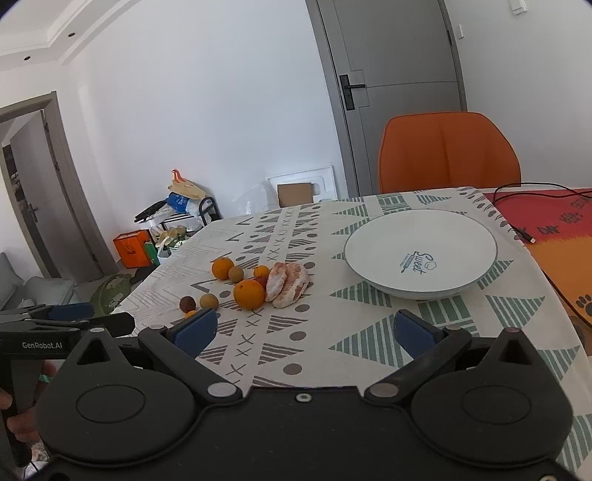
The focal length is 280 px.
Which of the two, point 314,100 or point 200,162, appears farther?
point 200,162

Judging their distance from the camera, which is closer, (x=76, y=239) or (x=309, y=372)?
(x=309, y=372)

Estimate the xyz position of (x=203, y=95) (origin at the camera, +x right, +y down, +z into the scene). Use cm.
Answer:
(-71.3, -105.9, 165.7)

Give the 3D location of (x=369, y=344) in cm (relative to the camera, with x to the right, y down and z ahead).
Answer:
(6.7, 10.2, 26.7)

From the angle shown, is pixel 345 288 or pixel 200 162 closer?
pixel 345 288

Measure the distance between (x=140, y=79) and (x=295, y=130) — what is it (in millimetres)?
1373

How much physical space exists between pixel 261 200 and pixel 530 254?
5.395 ft

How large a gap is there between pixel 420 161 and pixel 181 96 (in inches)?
69.64

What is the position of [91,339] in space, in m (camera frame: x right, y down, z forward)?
(-0.069, 0.031, 0.066)

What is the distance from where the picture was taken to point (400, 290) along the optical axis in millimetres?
275

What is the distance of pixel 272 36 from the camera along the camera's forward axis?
1.401 meters

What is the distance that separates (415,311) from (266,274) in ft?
0.722

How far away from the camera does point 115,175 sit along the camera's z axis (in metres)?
2.077

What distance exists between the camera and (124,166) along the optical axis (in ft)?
6.614

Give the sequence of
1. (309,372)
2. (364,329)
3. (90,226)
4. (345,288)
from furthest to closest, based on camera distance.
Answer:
1. (90,226)
2. (345,288)
3. (364,329)
4. (309,372)

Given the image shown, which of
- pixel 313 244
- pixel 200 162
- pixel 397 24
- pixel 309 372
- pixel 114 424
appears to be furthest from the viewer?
pixel 200 162

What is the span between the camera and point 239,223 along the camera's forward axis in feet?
2.160

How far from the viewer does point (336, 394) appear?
5.6 cm

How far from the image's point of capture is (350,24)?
1288 mm

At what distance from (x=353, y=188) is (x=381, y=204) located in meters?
1.303

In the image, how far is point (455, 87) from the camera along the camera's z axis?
1355 mm

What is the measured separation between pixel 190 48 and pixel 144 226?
150.6cm

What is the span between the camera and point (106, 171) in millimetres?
2068
